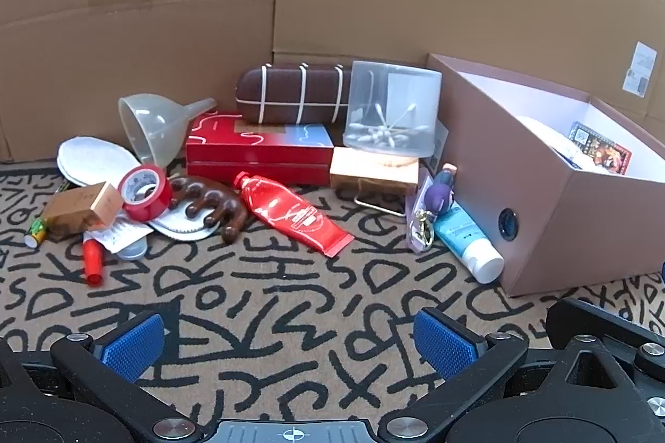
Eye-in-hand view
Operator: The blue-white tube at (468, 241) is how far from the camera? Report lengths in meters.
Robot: Roughly 0.305 m.
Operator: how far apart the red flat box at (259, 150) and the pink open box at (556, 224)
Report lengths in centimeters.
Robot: Somewhere around 26.5 cm.
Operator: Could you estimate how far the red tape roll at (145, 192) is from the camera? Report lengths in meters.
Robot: I'd say 0.332 m.
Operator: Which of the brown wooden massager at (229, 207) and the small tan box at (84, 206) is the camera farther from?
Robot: The brown wooden massager is the farther one.
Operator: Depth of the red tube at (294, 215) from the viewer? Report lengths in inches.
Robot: About 13.5 in from the camera.
